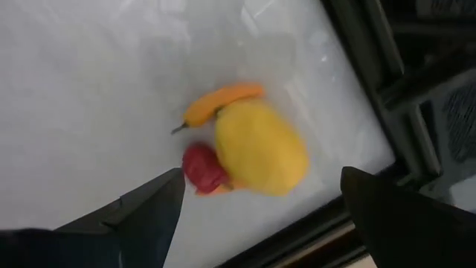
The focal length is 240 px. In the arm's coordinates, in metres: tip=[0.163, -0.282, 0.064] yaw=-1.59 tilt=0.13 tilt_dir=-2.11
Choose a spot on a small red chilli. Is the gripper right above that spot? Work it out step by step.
Small red chilli: pixel (204, 167)
Where the gripper would land: (249, 143)
Offset right in the image ≈ -0.028 m
Offset up in the image ≈ -0.031 m
Image right, in the arm's axes = (cos(yaw), sin(yaw)) = (cos(-1.59), sin(-1.59)) = (-0.019, -1.000)
Image up, in the arm's axes = (-sin(yaw), cos(yaw)) = (1.000, -0.019)
Move = offset right × image right + offset up × image up = -0.028 × (-0.019, -1.000) + (-0.031) × (1.000, -0.019) = (-0.030, 0.029) m
Target = tip + move = (0.163, -0.282) + (-0.030, 0.029) = (0.133, -0.253) m
Distance to move = √((-0.030)² + 0.029²) = 0.042 m
Lined up (within 0.02 m)? 0.042 ≥ 0.02, so no
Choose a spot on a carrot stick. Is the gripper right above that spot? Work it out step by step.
Carrot stick: pixel (222, 100)
Where the gripper would land: (249, 143)
Offset right in the image ≈ -0.014 m
Offset up in the image ≈ 0.019 m
Image right, in the arm's axes = (cos(yaw), sin(yaw)) = (cos(-1.59), sin(-1.59)) = (-0.019, -1.000)
Image up, in the arm's axes = (-sin(yaw), cos(yaw)) = (1.000, -0.019)
Move = offset right × image right + offset up × image up = -0.014 × (-0.019, -1.000) + 0.019 × (1.000, -0.019) = (0.019, 0.014) m
Target = tip + move = (0.163, -0.282) + (0.019, 0.014) = (0.182, -0.268) m
Distance to move = √(0.019² + 0.014²) = 0.024 m
Lined up (within 0.02 m)? 0.024 ≥ 0.02, so no
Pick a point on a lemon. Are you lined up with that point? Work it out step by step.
Lemon: pixel (259, 147)
Where the gripper would land: (249, 143)
Offset right in the image ≈ 0.006 m
Offset up in the image ≈ -0.003 m
Image right, in the arm's axes = (cos(yaw), sin(yaw)) = (cos(-1.59), sin(-1.59)) = (-0.019, -1.000)
Image up, in the arm's axes = (-sin(yaw), cos(yaw)) = (1.000, -0.019)
Move = offset right × image right + offset up × image up = 0.006 × (-0.019, -1.000) + (-0.003) × (1.000, -0.019) = (-0.003, -0.006) m
Target = tip + move = (0.163, -0.282) + (-0.003, -0.006) = (0.160, -0.288) m
Distance to move = √((-0.003)² + (-0.006)²) = 0.007 m
Lined up (within 0.02 m)? 0.007 < 0.02, so yes
